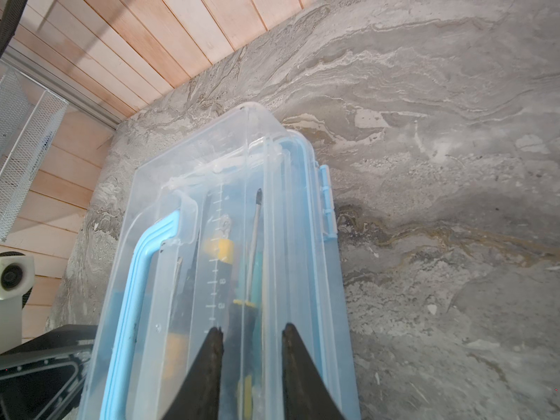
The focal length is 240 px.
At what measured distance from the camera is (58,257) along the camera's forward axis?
1.834 ft

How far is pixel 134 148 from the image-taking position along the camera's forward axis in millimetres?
521

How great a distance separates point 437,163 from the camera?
204mm

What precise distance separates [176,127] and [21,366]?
0.402 meters

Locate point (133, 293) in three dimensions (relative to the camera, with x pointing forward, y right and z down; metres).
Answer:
(0.144, -0.097, 0.052)

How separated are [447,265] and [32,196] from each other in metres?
0.818

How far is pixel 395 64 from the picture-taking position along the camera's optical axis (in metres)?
0.251

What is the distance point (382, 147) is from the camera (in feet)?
0.752

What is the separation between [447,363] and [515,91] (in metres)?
0.185

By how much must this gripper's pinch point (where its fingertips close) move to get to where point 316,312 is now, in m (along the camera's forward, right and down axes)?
(0.025, 0.032, -0.002)

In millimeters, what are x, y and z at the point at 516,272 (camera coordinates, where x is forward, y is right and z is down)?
(164, 140, 35)

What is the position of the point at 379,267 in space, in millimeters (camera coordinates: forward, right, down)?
(198, 76, 43)

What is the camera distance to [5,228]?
0.395 m

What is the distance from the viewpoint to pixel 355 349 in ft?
0.613

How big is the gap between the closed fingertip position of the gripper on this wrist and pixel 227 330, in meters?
0.019

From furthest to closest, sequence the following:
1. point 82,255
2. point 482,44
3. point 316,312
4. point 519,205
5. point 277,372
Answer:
point 82,255 > point 482,44 > point 519,205 > point 316,312 > point 277,372

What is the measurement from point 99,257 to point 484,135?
0.593 meters

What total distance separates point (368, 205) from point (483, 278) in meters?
0.083

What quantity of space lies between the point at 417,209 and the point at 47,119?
0.723 m

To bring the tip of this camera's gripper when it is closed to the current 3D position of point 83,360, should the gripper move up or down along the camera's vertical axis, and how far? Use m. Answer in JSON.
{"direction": "down", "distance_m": 0.053}

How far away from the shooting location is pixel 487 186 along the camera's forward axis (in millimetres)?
185

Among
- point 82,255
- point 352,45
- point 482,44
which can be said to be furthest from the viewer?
point 82,255

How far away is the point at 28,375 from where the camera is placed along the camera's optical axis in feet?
0.461

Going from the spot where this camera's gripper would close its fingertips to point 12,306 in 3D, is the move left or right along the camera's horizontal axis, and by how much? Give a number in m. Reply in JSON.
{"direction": "left", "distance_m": 0.212}

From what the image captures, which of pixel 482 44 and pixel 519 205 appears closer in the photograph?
pixel 519 205

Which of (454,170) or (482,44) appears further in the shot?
(482,44)

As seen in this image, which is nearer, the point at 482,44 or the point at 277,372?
the point at 277,372
